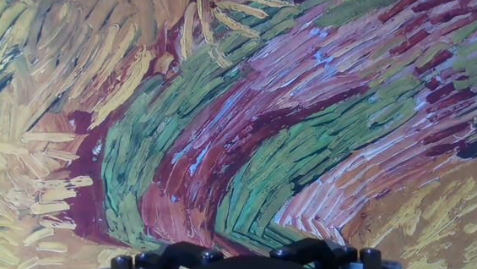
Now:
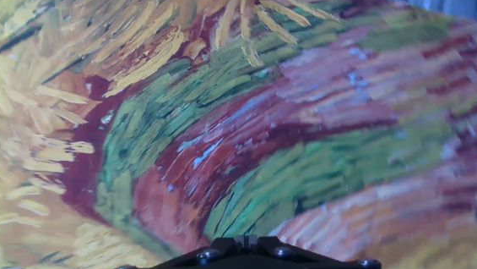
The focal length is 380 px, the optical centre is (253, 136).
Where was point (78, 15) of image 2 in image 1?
[45, 56]
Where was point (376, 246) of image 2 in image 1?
[374, 204]
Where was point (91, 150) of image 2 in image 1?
[91, 182]
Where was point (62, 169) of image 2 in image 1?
[68, 206]
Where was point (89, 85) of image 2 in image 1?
[72, 121]
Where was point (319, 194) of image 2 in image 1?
[312, 170]
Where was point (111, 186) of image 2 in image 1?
[118, 210]
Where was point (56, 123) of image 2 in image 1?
[50, 164]
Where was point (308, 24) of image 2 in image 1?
[266, 15]
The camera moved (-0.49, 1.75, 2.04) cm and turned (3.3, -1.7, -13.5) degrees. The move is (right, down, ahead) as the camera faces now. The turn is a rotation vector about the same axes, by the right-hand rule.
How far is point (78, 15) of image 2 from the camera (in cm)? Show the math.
Match in image 1: (45, 56)
Lens distortion: small
Without the rotation = (45, 56) rotated by (-3.3, 1.7, 13.5) degrees = (83, 36)
Shift in y = 36 - 15 = 21 px
Pixels from centre = 36 - 136 = -100 px
Depth = (focal length * move down - pixels from centre * move ahead) / shift = (380 * 1.75 - (-100) * 2.04) / 21 = (665 - (-204)) / 21 = 869 / 21 = 41.4 cm
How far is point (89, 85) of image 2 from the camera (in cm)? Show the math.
Match in image 1: (72, 121)
Lens distortion: small
Without the rotation = (72, 121) rotated by (-3.3, 1.7, 13.5) degrees = (92, 103)
Shift in y = 103 - 85 = 18 px
Pixels from centre = 103 - 136 = -33 px
Depth = (focal length * move down - pixels from centre * move ahead) / shift = (380 * 1.75 - (-33) * 2.04) / 18 = (665 - (-67.32)) / 18 = 732.32 / 18 = 40.7 cm
